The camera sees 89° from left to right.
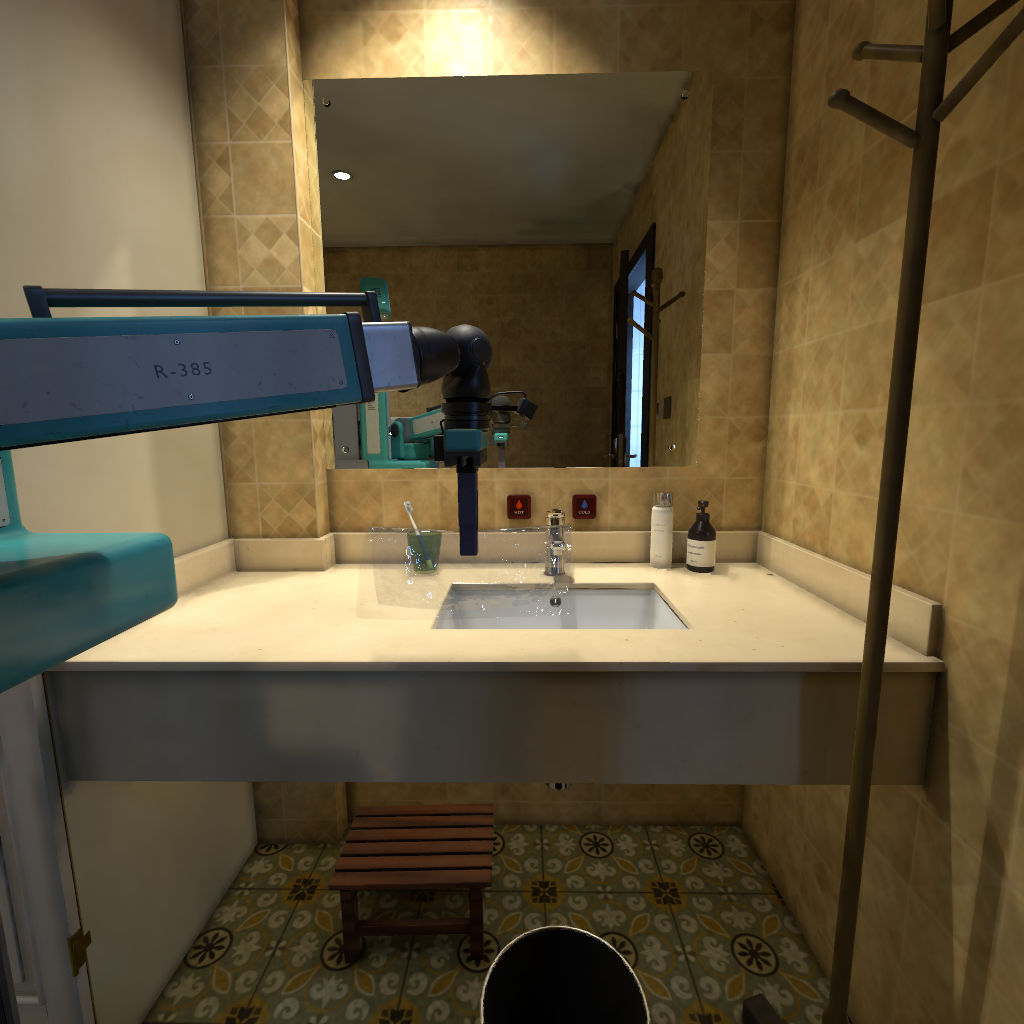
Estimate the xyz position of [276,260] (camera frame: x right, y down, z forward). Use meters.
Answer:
(-0.550, -0.588, 1.209)

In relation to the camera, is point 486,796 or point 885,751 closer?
point 885,751

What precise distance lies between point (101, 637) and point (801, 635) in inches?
37.64

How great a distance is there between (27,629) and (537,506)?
106.0cm

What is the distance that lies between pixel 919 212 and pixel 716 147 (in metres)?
0.776

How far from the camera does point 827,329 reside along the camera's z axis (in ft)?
3.489

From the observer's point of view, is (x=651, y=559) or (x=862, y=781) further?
(x=651, y=559)

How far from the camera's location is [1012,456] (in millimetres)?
664

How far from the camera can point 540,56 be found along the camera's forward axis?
120.4 cm

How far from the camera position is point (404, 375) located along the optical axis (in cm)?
60.6

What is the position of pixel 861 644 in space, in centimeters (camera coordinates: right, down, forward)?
(56.2, 21.3, 83.2)

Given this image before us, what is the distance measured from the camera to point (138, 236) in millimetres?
1004

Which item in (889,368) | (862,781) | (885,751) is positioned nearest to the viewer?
(862,781)

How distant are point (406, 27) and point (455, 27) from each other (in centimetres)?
11.4

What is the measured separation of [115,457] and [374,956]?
1162mm

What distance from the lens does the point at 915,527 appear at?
82.8 centimetres

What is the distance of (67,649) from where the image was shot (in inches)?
17.53

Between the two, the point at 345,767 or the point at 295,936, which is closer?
the point at 345,767

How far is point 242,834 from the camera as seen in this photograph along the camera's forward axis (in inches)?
53.71

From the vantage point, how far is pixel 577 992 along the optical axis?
920 mm

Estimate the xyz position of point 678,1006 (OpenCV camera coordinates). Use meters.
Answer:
(0.329, 0.978, 1.024)

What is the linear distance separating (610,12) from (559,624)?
1.412 m

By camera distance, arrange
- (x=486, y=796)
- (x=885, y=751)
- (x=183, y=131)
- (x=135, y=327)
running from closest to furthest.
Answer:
(x=135, y=327) → (x=885, y=751) → (x=183, y=131) → (x=486, y=796)
